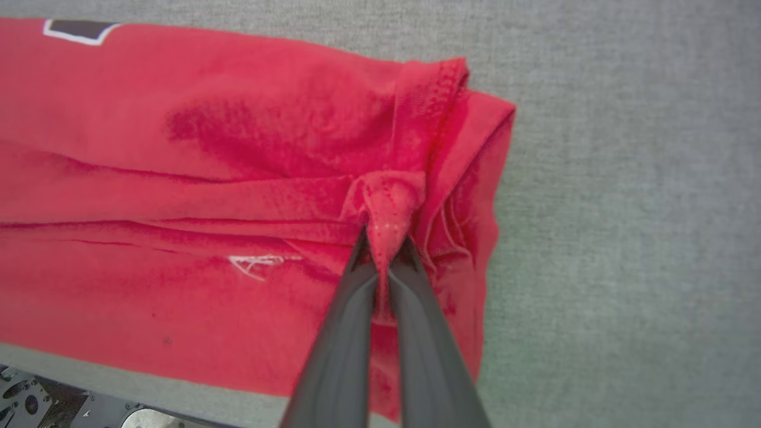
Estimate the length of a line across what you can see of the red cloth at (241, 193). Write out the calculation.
Real size ≈ 12.8 cm
Opposite edges: (220, 385), (260, 37)
Size in pixels = √((260 - 220)² + (385 - 37)²) = 350 px
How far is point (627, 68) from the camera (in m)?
0.10
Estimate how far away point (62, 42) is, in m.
0.10
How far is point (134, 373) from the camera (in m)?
0.12
